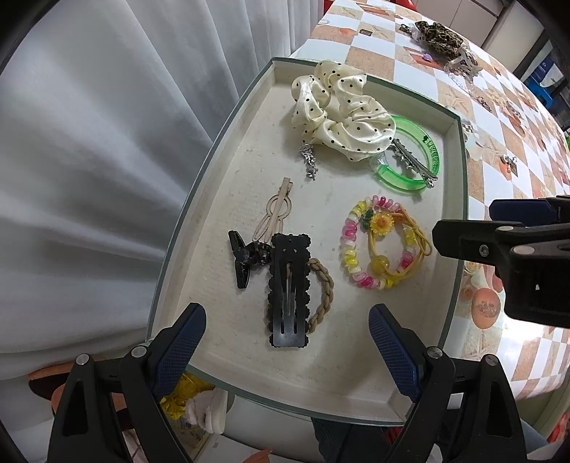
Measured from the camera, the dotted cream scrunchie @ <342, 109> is 161 millimetres away.
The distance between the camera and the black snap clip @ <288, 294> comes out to 155 millimetres.
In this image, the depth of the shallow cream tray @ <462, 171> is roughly 150 millimetres.
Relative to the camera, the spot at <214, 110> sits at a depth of 494 millimetres.
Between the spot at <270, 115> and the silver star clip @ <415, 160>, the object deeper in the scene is the spot at <270, 115>.
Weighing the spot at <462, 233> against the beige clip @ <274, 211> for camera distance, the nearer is the spot at <462, 233>.
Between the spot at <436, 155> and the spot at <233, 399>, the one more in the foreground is the spot at <436, 155>.
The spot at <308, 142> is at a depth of 182 millimetres.
